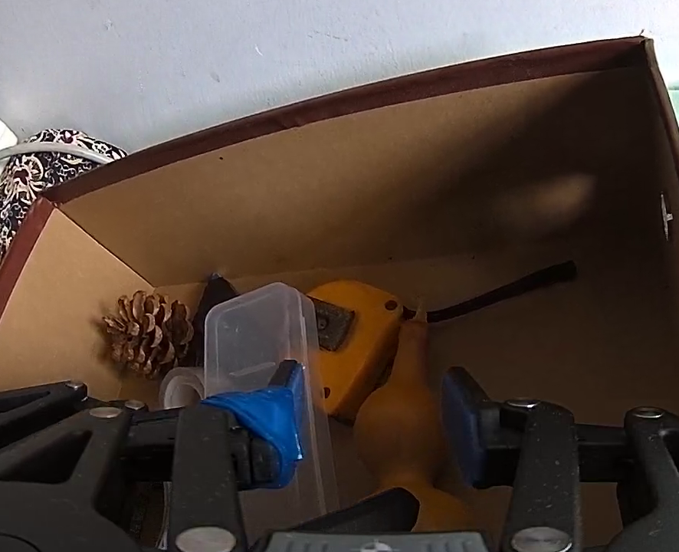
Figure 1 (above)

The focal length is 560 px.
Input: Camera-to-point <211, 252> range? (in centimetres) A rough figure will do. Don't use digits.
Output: Thirty-two centimetres.
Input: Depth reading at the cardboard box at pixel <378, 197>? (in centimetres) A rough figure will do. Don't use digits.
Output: Twenty-six centimetres.
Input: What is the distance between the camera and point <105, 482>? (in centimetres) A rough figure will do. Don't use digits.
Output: Seven centimetres.
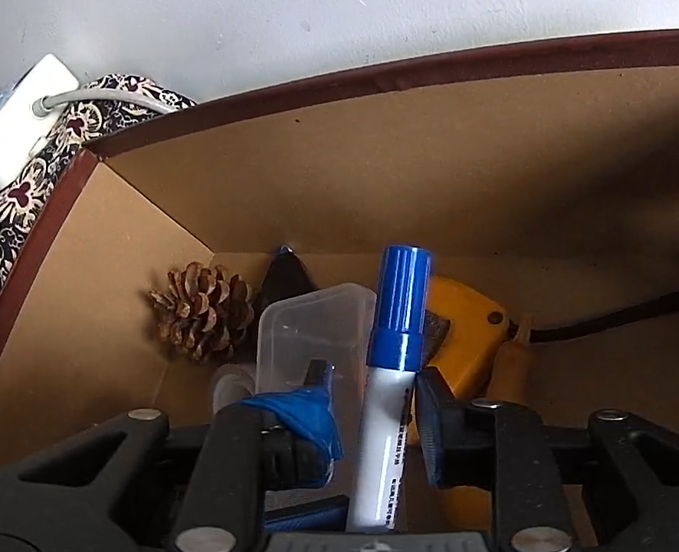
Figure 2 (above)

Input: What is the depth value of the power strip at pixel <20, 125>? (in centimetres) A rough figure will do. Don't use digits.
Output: Twenty-nine centimetres.
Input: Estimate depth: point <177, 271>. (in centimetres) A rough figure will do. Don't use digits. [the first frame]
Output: Thirty-five centimetres.
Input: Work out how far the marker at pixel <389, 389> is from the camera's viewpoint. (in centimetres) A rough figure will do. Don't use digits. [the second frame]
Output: Fourteen centimetres.
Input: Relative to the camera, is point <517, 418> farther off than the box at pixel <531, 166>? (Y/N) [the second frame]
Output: N.
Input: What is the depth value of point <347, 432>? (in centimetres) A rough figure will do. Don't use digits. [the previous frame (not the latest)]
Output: Twenty-five centimetres.
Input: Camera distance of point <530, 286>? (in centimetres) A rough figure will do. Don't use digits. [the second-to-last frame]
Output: Twenty-five centimetres.
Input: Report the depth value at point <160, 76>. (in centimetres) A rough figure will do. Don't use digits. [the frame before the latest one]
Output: Thirty centimetres.
